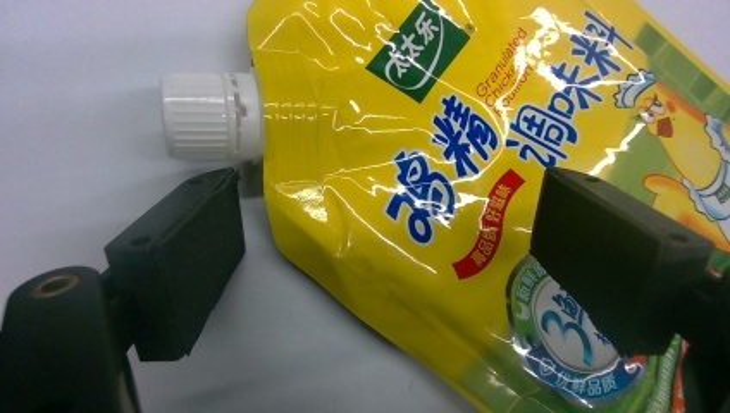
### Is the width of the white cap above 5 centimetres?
No

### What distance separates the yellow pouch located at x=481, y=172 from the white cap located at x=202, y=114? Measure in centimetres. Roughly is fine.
8 centimetres

